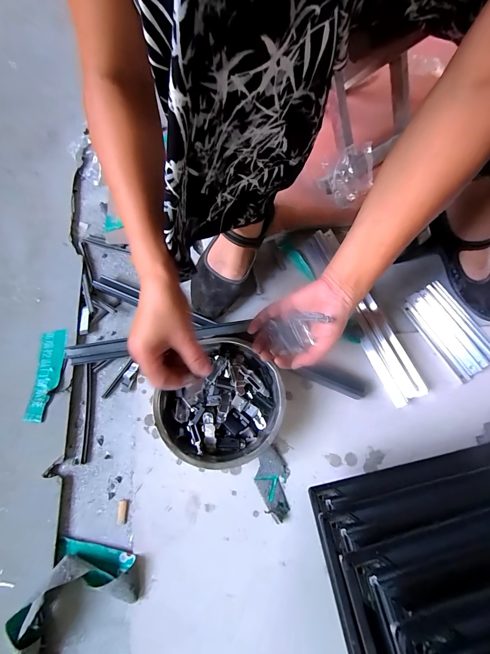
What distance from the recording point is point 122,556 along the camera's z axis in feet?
1.328

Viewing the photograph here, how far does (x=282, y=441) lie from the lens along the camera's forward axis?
0.463m

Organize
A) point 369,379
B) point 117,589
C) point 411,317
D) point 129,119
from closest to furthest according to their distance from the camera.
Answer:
point 129,119, point 117,589, point 369,379, point 411,317

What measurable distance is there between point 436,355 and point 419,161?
14.11 inches

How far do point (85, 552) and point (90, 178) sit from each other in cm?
65.3

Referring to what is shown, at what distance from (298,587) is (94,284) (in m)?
0.545

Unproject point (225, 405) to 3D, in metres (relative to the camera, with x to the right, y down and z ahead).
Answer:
(-0.028, 0.113, 0.432)

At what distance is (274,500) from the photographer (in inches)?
16.91

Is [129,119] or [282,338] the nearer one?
[129,119]

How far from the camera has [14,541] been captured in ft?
1.330

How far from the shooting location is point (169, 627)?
1.265 feet

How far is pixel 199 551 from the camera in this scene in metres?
0.411

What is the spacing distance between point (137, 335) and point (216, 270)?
233mm

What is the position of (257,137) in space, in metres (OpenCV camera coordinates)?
(0.011, -0.172, 0.273)

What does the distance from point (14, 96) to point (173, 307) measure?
2.608 ft

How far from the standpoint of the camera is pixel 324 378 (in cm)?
49.1

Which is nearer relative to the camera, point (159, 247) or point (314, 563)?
point (159, 247)

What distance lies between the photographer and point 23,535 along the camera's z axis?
40.8 centimetres

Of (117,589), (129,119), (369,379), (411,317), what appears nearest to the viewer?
(129,119)

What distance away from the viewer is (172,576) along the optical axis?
0.400 metres

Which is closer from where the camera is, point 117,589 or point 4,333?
point 117,589

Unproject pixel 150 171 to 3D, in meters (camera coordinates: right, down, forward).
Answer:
(-0.100, -0.165, 0.320)

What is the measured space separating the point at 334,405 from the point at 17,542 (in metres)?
0.483
